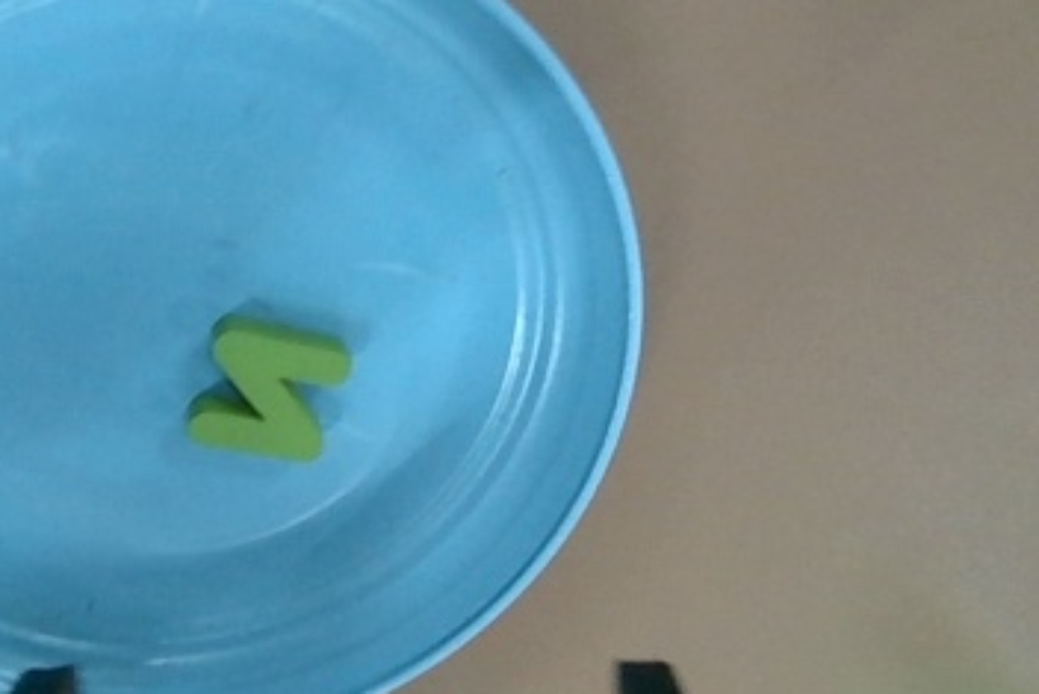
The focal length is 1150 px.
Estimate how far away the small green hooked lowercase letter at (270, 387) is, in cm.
27.2
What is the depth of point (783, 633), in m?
0.34
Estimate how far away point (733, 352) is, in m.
0.29
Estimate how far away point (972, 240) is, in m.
0.30
